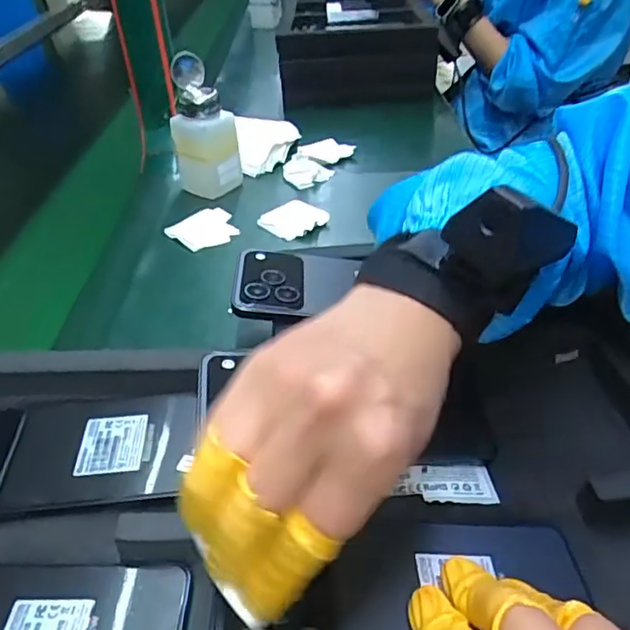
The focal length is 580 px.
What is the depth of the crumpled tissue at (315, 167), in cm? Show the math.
Opposite edges: (283, 177), (355, 146)
Real span ≈ 9.0 cm
Apparent span = √((355 - 283)² + (177 - 146)²) = 78 px
Depth = focal length · real span / apparent span = 580 · 9.0 / 78 = 66.9 cm
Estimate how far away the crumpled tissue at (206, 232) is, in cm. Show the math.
Opposite edges: (169, 238), (225, 210)
Real span ≈ 6.0 cm
Apparent span = √((225 - 169)² + (238 - 210)²) = 63 px
Depth = focal length · real span / apparent span = 580 · 6.0 / 63 = 55.2 cm
